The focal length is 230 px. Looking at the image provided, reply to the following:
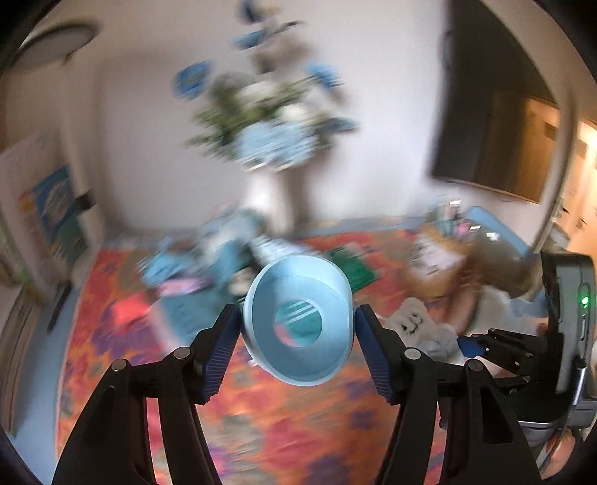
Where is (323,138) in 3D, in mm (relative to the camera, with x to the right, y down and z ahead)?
(54, -216, 407)

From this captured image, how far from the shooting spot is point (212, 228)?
0.322 meters

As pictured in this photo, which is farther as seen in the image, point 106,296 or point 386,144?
point 386,144

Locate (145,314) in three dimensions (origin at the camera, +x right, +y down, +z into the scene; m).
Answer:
(-0.206, 0.088, 0.258)

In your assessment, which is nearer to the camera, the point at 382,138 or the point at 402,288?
the point at 402,288

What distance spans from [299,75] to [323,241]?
31.7 centimetres

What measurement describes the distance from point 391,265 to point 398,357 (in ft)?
1.154

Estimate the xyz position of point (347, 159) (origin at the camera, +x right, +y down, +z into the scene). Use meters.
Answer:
(0.107, -0.189, 0.444)

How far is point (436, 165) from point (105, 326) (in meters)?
0.663

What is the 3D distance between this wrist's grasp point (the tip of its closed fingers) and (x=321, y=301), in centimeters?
1.8

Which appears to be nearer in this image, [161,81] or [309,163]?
[161,81]

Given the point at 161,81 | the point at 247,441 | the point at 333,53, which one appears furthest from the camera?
the point at 333,53

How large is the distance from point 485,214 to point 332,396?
756mm

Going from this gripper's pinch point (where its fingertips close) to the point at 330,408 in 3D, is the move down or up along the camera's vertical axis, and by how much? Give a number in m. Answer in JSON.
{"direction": "down", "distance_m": 0.133}

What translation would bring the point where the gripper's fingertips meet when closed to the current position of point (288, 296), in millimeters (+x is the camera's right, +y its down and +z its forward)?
(-4, -6, 9)

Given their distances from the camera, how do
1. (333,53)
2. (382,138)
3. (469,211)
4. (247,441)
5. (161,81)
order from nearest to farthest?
(247,441) → (161,81) → (333,53) → (382,138) → (469,211)

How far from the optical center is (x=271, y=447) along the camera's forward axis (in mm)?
160

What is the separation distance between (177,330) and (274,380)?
12.4 cm

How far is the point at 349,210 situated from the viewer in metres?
0.522

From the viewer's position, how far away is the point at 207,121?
0.967ft

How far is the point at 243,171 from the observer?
16.05 inches

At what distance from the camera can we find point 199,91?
0.286m

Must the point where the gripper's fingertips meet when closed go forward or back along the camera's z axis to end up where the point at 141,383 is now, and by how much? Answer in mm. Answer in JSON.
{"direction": "back", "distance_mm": 74}

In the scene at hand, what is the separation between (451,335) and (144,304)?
0.354 meters

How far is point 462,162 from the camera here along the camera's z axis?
405 mm

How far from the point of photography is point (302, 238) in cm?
43.8

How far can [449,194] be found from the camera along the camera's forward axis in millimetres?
566
